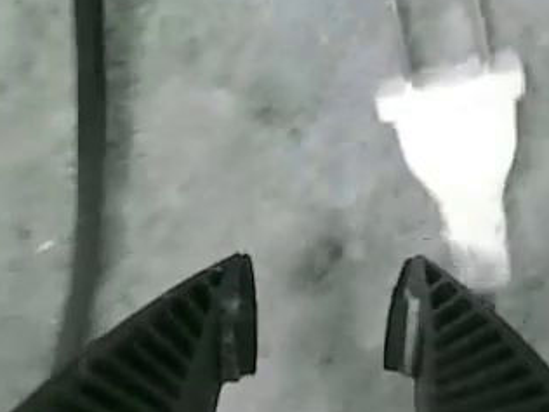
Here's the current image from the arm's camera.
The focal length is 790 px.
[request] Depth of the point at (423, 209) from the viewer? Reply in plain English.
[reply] The distance between the lens and the point at (423, 209) is 15.7 cm.
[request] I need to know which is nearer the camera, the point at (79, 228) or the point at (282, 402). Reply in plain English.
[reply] Out of the point at (79, 228) and the point at (282, 402), closest to the camera is the point at (79, 228).
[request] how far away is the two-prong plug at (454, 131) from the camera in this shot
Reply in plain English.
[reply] The distance from the camera to the two-prong plug at (454, 131) is 14.7 cm.
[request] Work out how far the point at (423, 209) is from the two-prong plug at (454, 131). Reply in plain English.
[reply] The point at (423, 209) and the two-prong plug at (454, 131) are 1.8 cm apart.
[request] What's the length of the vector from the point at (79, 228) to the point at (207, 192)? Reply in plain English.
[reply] The point at (79, 228) and the point at (207, 192) sit about 2.7 cm from each other.
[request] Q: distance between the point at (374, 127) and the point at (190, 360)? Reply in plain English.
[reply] The distance of the point at (374, 127) from the point at (190, 360) is about 6.1 cm.
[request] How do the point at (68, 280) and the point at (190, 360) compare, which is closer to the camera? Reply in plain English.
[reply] Of the point at (68, 280) and the point at (190, 360), the camera is closer to the point at (190, 360).
